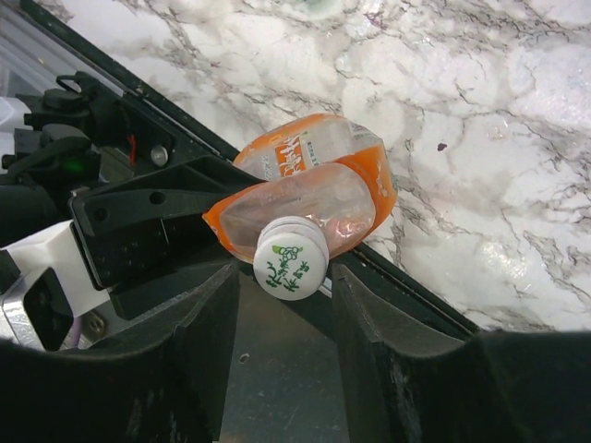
When a scanner sweeps this picture from top to bottom, does it reach the white cap at pixel <290, 263> later than the marble at pixel <473, 88>?
yes
If the image were flipped horizontally, which would be further left, the white cap at pixel <290, 263> or the marble at pixel <473, 88>?
the marble
Sliding a ruler held flat across the picture from its top edge downward, which of the marble at pixel <473, 88> or the white cap at pixel <290, 263> does the ruler reach first?
the marble
First claim: the white cap at pixel <290, 263> is nearer the camera than the marble at pixel <473, 88>. Second claim: the marble at pixel <473, 88> is nearer the camera than the white cap at pixel <290, 263>. Which is true, the first claim or the second claim?
the first claim
For someone standing behind the camera and facing the same way, is the marble at pixel <473, 88> to their right or left of the white cap at pixel <290, 263>?
right
Suppose scene points in front of the lens get negative z values. Which object's z is the minimum of the two, the marble at pixel <473, 88> or the white cap at pixel <290, 263>?
the marble
